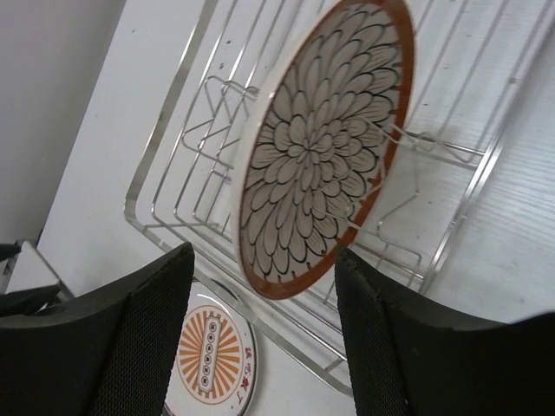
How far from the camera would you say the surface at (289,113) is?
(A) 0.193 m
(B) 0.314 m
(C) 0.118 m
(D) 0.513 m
A
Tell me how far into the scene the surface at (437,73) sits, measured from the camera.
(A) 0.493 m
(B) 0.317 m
B
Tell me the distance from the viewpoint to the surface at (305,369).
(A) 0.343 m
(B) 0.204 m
A
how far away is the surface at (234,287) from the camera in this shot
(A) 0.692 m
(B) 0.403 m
B
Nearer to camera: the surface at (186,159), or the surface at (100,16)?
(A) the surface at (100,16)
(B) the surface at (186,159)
B
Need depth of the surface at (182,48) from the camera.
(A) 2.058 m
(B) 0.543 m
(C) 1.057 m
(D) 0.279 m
B
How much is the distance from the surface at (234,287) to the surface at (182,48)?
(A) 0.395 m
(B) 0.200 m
A
